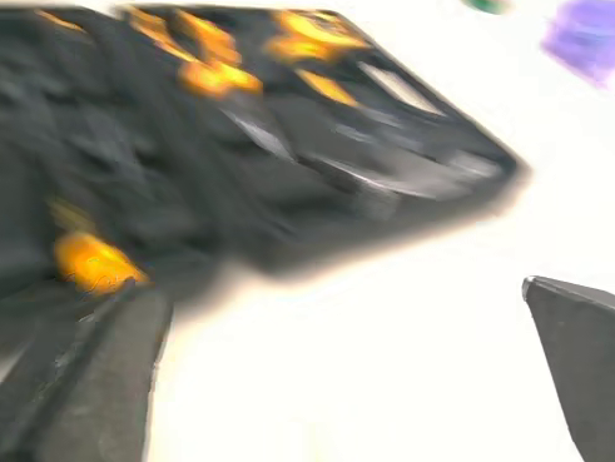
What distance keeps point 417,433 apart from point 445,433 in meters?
0.011

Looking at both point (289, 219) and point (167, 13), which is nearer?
point (289, 219)

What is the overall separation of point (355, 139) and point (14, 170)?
0.552ft

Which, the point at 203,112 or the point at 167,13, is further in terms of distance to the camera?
the point at 167,13

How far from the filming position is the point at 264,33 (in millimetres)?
356

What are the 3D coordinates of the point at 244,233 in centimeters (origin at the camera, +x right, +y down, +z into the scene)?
(-2.6, 0.1, 20.5)

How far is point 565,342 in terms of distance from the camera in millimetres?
83

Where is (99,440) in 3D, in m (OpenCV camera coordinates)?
(-0.028, 0.028, 0.065)

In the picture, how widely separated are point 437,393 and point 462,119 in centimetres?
20.5

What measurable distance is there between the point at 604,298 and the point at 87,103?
250 mm

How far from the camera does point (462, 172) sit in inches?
11.23

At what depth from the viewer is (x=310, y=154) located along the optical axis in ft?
0.847

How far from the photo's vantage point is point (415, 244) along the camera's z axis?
0.256 meters

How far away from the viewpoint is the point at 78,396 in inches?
2.38

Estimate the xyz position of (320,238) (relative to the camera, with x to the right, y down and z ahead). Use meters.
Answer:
(0.005, 0.003, 0.211)

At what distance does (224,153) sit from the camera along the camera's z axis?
0.237 metres

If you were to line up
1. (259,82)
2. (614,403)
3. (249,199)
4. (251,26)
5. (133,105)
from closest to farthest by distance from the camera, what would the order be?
(614,403) < (249,199) < (133,105) < (259,82) < (251,26)

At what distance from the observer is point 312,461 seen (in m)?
0.158

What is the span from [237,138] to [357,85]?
113 millimetres

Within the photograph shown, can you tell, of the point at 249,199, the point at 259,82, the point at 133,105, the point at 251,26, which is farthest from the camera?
the point at 251,26

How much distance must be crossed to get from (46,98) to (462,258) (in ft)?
0.764

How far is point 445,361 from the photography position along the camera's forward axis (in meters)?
0.203

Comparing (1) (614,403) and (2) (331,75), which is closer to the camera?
(1) (614,403)
